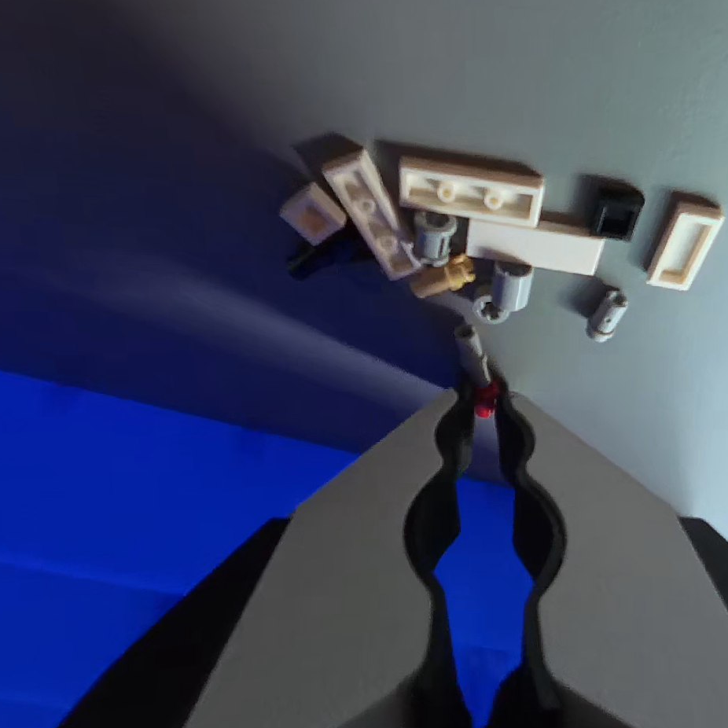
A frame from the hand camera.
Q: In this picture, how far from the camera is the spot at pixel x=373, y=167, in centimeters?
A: around 11 cm
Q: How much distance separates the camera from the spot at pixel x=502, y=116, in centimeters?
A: around 10 cm
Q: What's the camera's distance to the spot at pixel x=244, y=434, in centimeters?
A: around 18 cm
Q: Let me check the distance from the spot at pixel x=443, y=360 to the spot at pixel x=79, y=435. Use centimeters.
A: around 9 cm
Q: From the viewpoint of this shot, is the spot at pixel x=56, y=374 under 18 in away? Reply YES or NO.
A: YES
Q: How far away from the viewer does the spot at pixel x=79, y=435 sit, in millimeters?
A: around 170 mm
